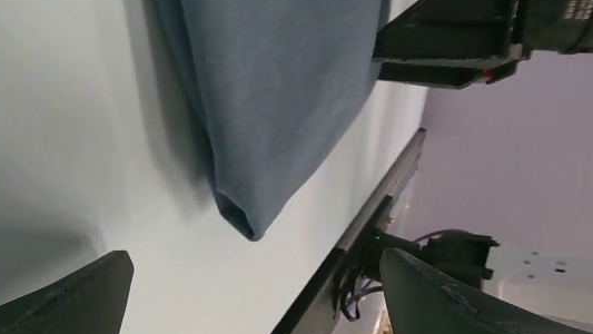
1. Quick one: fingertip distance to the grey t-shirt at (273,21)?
88 mm
